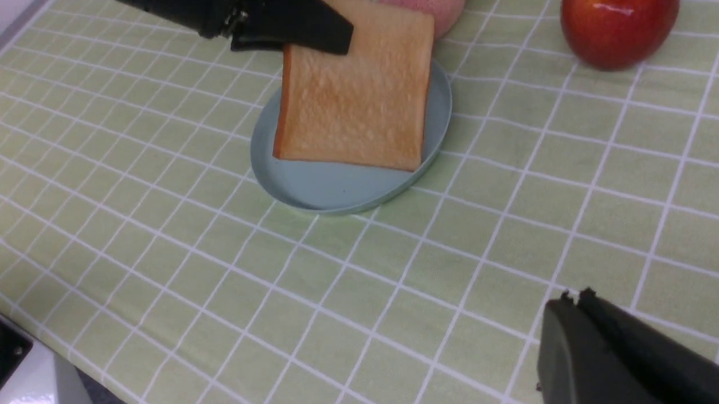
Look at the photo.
what depth is pixel (x=277, y=194) at
I need it in cm.
44.7 cm
depth from camera for pixel (x=335, y=20)
I need it in cm.
35.6 cm
Is the distance from the camera to pixel (x=373, y=268) smaller than the distance from the camera to pixel (x=608, y=253)?
nope
Estimate the distance from the camera to pixel (x=473, y=356). I need it in cm.
33.1 cm
What is the depth value of pixel (x=471, y=222) in cm?
38.4 cm
For this image, determine the depth of pixel (x=454, y=160). I need it in cm.
42.0 cm
Estimate the distance that separates pixel (x=471, y=222) and pixel (x=335, y=20). I need it in cm.
17.2 cm
